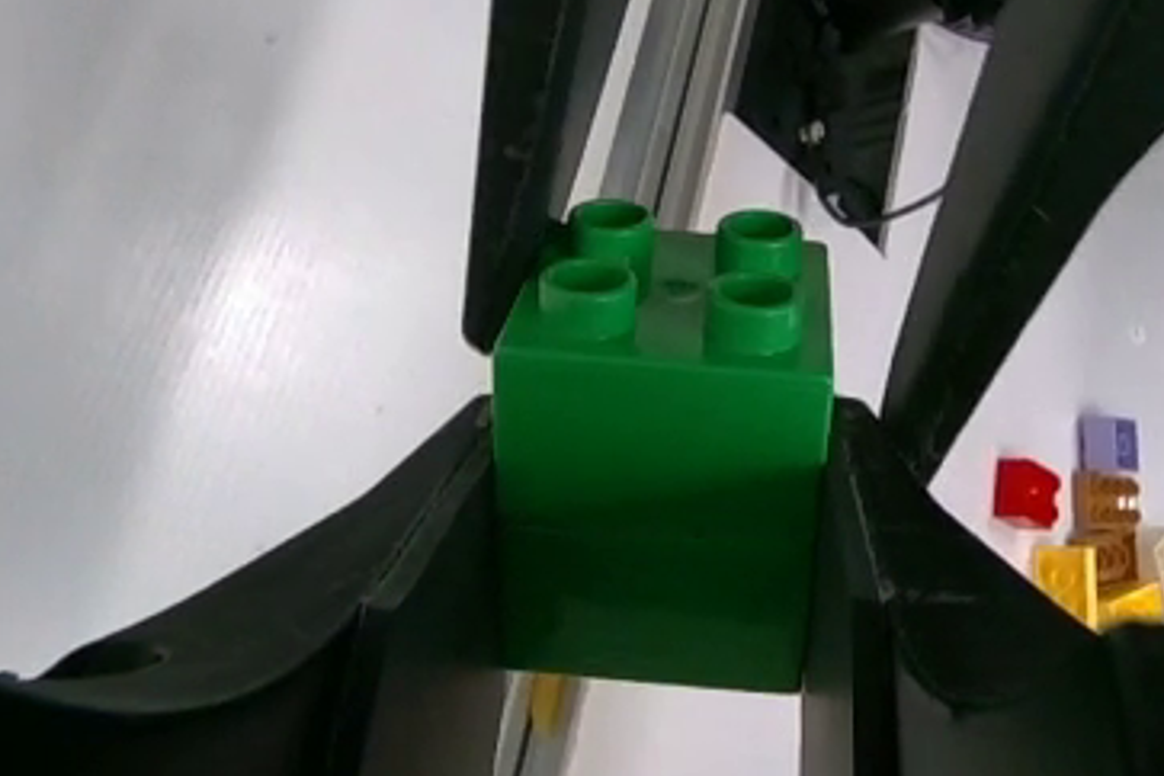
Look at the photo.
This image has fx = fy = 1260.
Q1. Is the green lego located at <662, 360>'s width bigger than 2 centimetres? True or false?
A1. True.

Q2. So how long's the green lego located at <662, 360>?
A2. I make the green lego located at <662, 360> about 4.7 centimetres.

